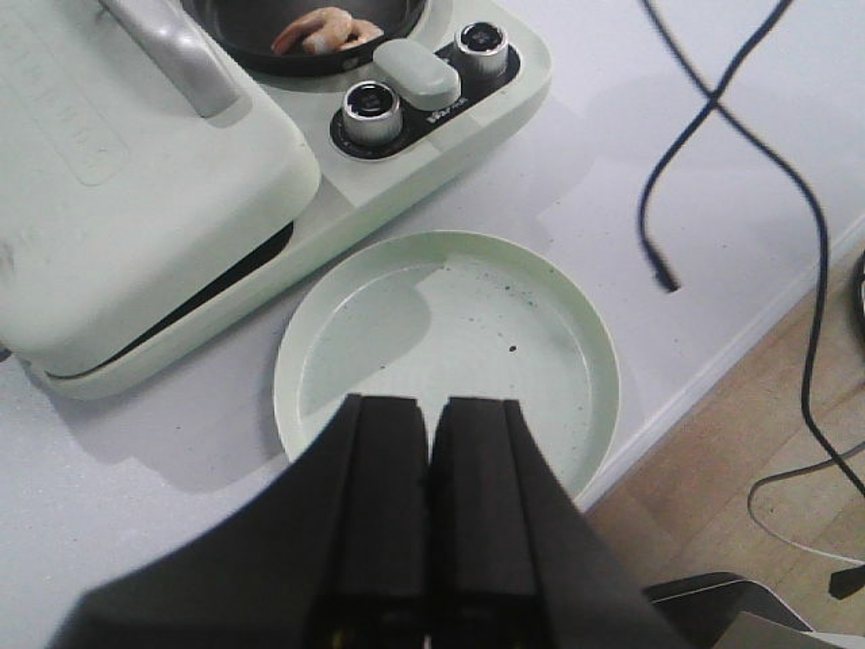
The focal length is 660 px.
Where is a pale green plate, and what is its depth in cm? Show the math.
Position in the image: (430, 317)
Edges: (287, 332), (616, 377)
Apparent size = √((616 − 287)² + (377 − 332)²) = 332 px
Actual size ≈ 18.3 cm
Depth = focal length × actual size / apparent size = 660 × 18.3 / 332 = 36.4 cm
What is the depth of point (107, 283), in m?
0.291
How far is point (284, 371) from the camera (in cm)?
36.3
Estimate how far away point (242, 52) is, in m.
0.401
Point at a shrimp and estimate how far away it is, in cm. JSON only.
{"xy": [322, 27], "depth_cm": 43.0}
